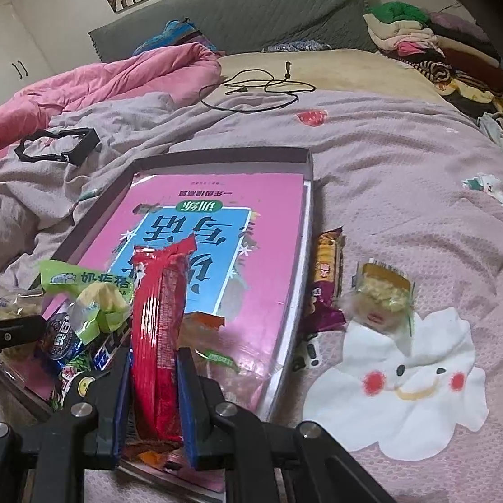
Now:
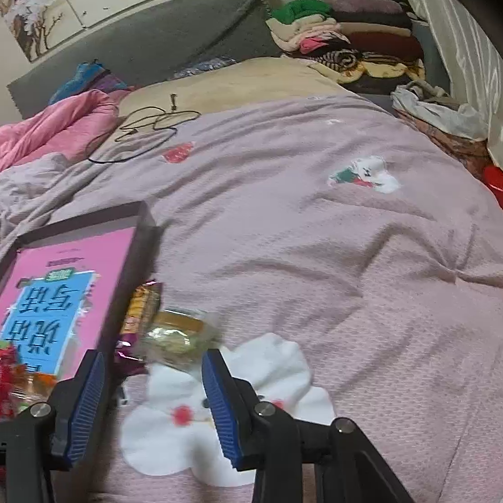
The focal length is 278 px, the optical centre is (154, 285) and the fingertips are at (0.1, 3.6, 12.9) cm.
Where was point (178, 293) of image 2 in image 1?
[362, 250]
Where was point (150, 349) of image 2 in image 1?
[357, 302]
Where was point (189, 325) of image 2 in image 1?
[400, 282]
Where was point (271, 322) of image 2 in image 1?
[451, 297]
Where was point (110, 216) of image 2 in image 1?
[261, 157]
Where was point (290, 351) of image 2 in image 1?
[464, 329]
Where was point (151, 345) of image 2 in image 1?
[364, 297]
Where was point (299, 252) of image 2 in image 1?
[464, 240]
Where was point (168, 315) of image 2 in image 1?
[376, 268]
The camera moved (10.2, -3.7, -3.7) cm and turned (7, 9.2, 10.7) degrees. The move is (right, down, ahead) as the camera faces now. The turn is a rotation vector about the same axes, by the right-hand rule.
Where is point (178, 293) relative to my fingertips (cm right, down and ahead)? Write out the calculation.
Match in image 1: (362, 250)
Lens distortion: too large to triangulate
Depth ≈ 23.0 cm
Right of the camera = (x - centre x) · depth / focal length = (178 - 154) · 23.0 / 278 = 2.0 cm
Down from the camera = (y - centre y) · depth / focal length = (293 - 285) · 23.0 / 278 = 0.7 cm
From the fingertips = (right, down, depth) - fingertips = (2.0, 0.7, 23.0) - (0.1, 3.6, 12.9) = (1.9, -2.9, 10.1) cm
Would the fingertips close on that exact spot? no
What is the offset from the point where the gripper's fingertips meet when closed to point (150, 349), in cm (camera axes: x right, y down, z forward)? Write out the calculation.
Match in image 1: (357, 302)
Lens distortion: too large to triangulate
Depth ≈ 18.7 cm
Right of the camera = (x - centre x) · depth / focal length = (150 - 154) · 18.7 / 278 = -0.3 cm
Down from the camera = (y - centre y) · depth / focal length = (349 - 285) · 18.7 / 278 = 4.3 cm
From the fingertips = (right, down, depth) - fingertips = (-0.3, 4.3, 18.7) - (0.1, 3.6, 12.9) = (-0.4, 0.7, 5.8) cm
Would the fingertips close on that exact spot? no
